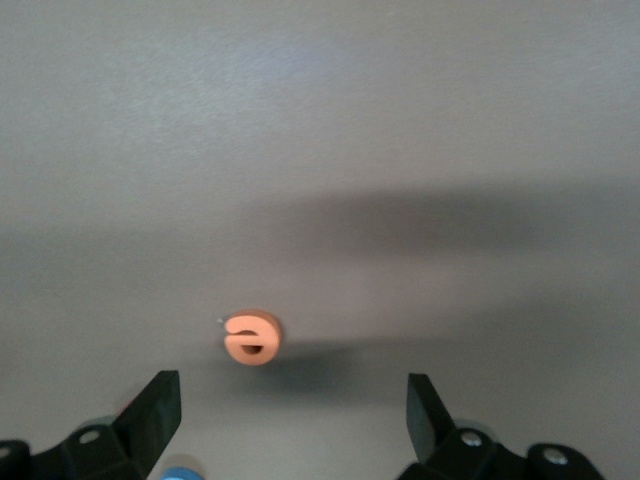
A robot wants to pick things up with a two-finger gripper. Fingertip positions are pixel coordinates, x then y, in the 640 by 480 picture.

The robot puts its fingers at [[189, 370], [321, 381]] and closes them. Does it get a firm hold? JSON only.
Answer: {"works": false, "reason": "misses"}

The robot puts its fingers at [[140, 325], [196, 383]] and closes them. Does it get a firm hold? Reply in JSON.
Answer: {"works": false, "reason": "misses"}

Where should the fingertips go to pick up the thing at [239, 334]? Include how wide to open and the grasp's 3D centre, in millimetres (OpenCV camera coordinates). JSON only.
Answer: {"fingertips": [[207, 309], [299, 356]], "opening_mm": 49, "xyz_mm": [-33, 44, 185]}

